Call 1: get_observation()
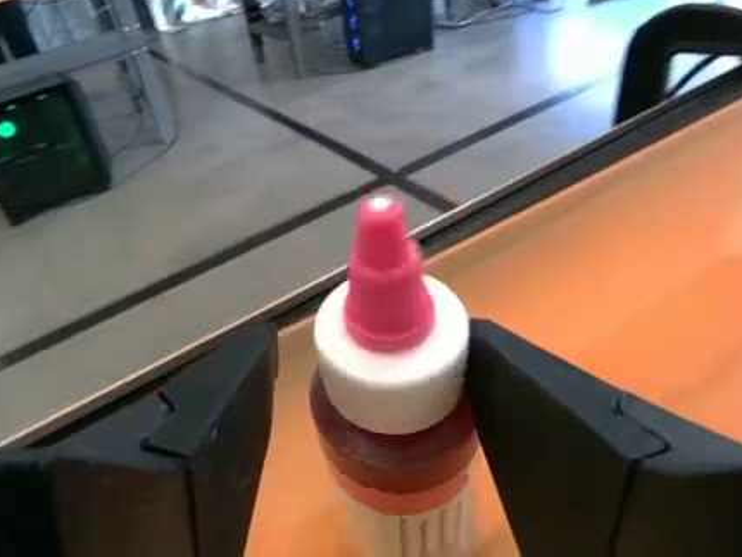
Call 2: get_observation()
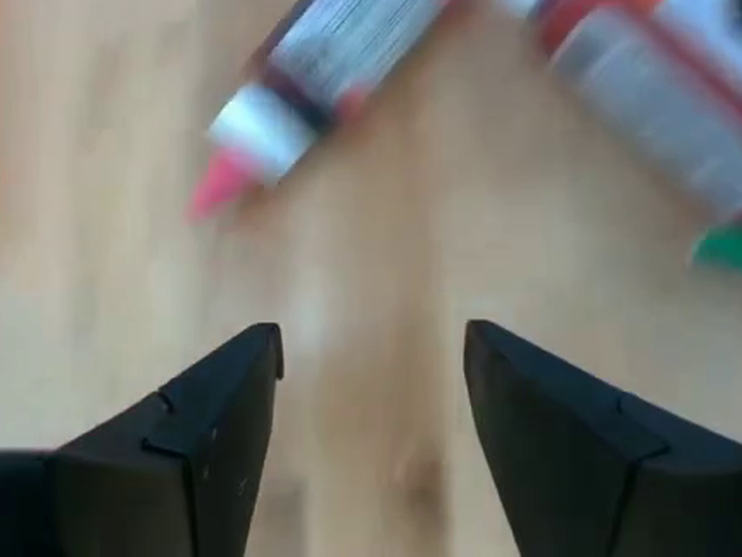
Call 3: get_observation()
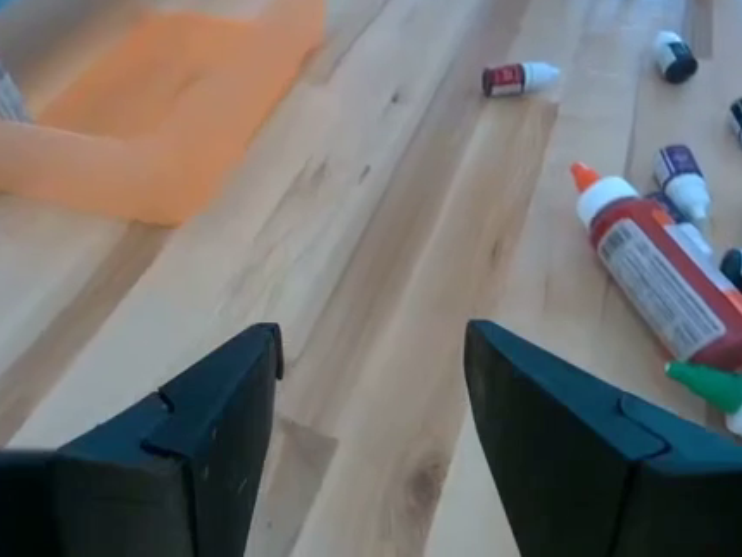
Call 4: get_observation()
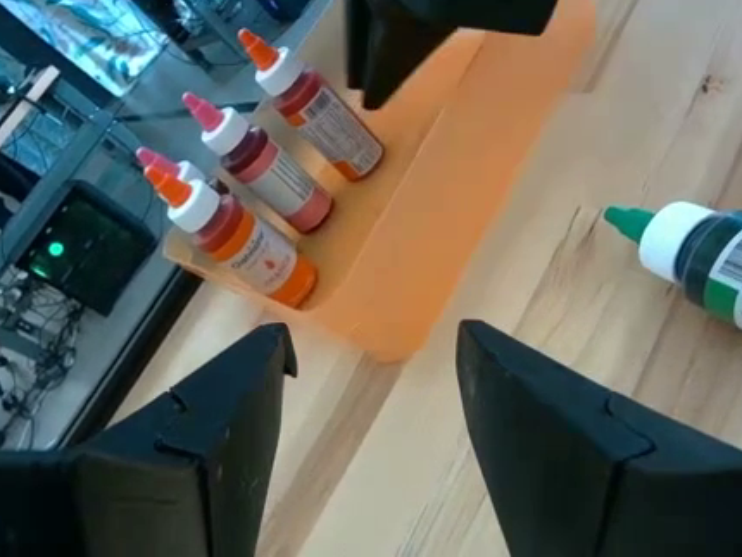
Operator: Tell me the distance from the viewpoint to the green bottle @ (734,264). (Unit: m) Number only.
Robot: 0.165
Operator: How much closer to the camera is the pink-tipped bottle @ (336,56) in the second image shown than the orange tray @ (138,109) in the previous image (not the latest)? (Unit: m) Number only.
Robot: 0.238
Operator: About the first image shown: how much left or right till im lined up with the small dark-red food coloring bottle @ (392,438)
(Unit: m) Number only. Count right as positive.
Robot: 0.002
